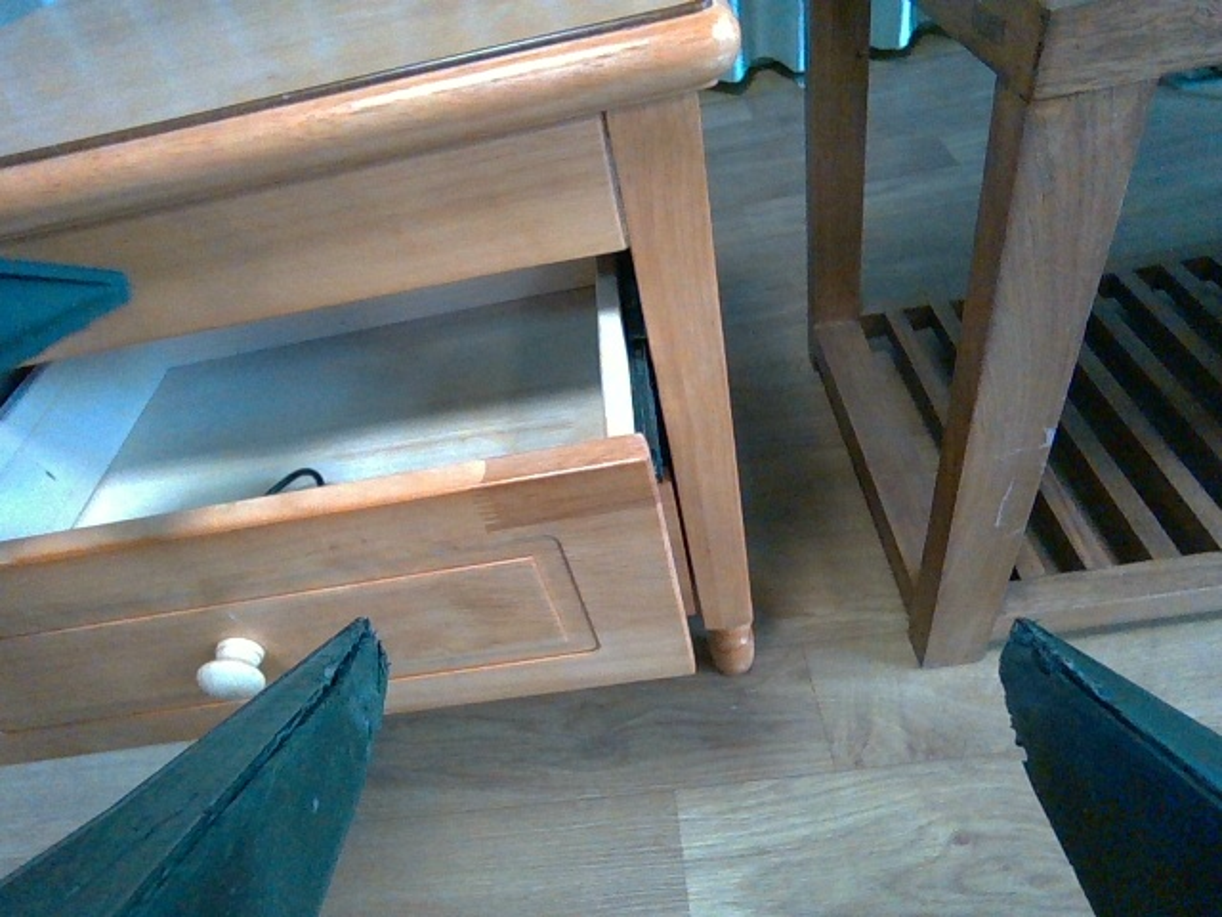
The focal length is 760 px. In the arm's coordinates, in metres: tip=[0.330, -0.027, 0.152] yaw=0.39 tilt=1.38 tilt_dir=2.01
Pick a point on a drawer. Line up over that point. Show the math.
Drawer: at (344, 591)
Going straight down, the gripper lands: below the image
Gap right in the image ≈ -0.140 m
Gap up in the image ≈ 0.127 m
Image right, in the arm's axes = (cos(yaw), sin(yaw)) = (cos(0.39), sin(0.39)) = (0.925, 0.380)
Image up, in the arm's axes = (-sin(yaw), cos(yaw)) = (-0.380, 0.925)
Move = gap right × image right + gap up × image up = -0.140 × (0.925, 0.380) + 0.127 × (-0.380, 0.925) = (-0.178, 0.064) m
Goal = tip + move = (0.330, -0.027) + (-0.178, 0.064) = (0.152, 0.037) m
Length of the move = √((-0.178)² + 0.064²) = 0.189 m
Lined up before the move (within 0.02 m)? 0.189 ≥ 0.02, so no
